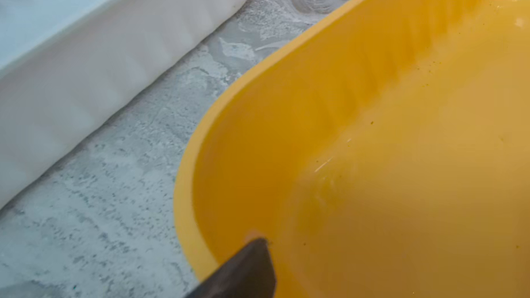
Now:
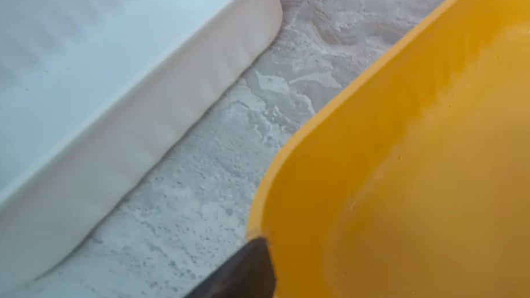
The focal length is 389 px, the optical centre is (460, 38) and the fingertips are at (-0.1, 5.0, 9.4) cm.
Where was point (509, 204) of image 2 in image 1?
[494, 170]
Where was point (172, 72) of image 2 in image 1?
[116, 20]
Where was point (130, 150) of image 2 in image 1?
[63, 108]
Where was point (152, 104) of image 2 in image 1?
[91, 55]
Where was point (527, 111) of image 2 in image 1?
[515, 76]
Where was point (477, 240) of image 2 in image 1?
[462, 209]
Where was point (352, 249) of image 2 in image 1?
[314, 218]
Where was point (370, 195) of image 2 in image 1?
[339, 159]
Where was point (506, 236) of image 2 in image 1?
[491, 204]
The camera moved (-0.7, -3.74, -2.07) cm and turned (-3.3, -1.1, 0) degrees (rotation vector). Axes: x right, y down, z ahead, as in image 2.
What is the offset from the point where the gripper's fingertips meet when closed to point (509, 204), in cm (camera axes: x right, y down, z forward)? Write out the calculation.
Same point in image 1: (494, 170)
Lens distortion: small
Without the rotation = (494, 170) rotated by (3.3, 1.1, 0) degrees = (501, 146)
Shift in y = 146 − 204 = -58 px
Pixels from centre = 146 − 38 = 108 px
Depth = (focal length × move down − pixels from centre × move ahead) / shift = (389 × (-3.74) − 108 × (-2.07)) / (-58) = (-1454.86 − (-223.56)) / (-58) = -1231.3 / (-58) = 21.2 cm
Right of the camera ≈ 2.7 cm
Down from the camera ≈ 8.5 cm
Offset = (right, down, depth) − fingertips = (2.7, 8.5, 21.2) − (-0.1, 5.0, 9.4) = (2.8, 3.5, 11.8) cm
Would the fingertips close on that exact spot? no
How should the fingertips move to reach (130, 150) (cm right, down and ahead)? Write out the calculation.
Same point in image 1: (63, 108)
Lens distortion: small
Without the rotation = (63, 108) rotated by (3.3, 1.1, 0) degrees = (81, 84)
Shift in y = 84 − 150 = -66 px
Pixels from centre = 84 − 38 = 46 px
Depth = (focal length × move down − pixels from centre × move ahead) / shift = (389 × (-3.74) − 46 × (-2.07)) / (-66) = (-1454.86 − (-95.22)) / (-66) = -1359.64 / (-66) = 20.6 cm
Right of the camera ≈ -17.5 cm
Down from the camera ≈ 5.6 cm
Offset = (right, down, depth) − fingertips = (-17.5, 5.6, 20.6) − (-0.1, 5.0, 9.4) = (-17.4, 0.6, 11.2) cm
Would the fingertips close on that exact spot? no
